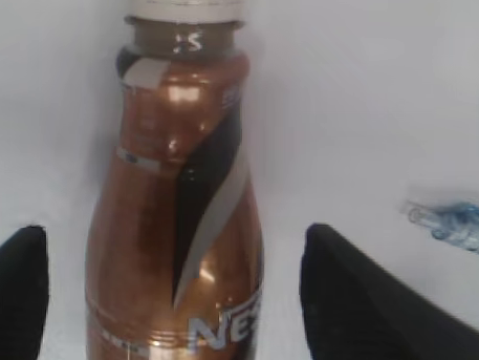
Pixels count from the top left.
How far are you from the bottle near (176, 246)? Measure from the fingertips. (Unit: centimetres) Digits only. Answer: 1.5
